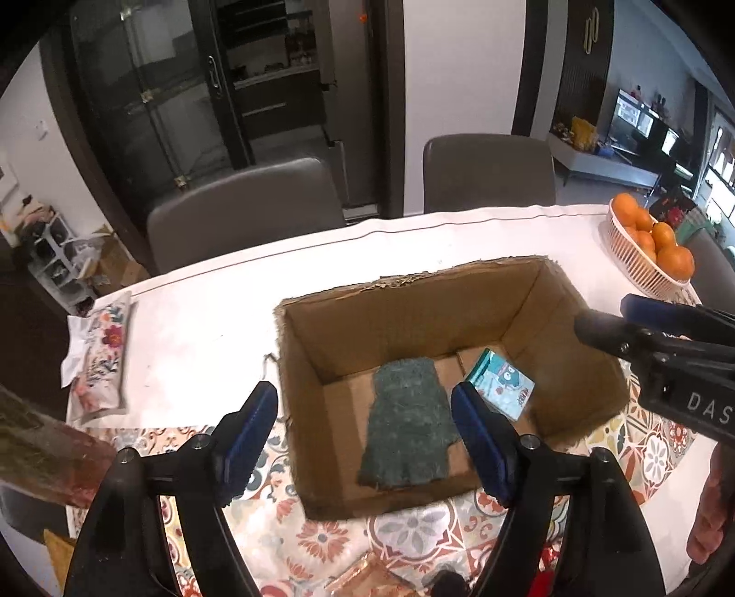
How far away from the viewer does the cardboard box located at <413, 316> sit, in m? I'd estimate 0.237 m.
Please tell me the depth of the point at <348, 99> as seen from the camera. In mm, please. 1098 mm, roughly.
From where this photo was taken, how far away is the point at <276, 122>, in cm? Maybe 218.1 cm.
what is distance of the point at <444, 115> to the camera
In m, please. 1.028 m, roughly.
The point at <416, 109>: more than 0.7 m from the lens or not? Yes.
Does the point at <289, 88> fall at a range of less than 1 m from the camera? No.
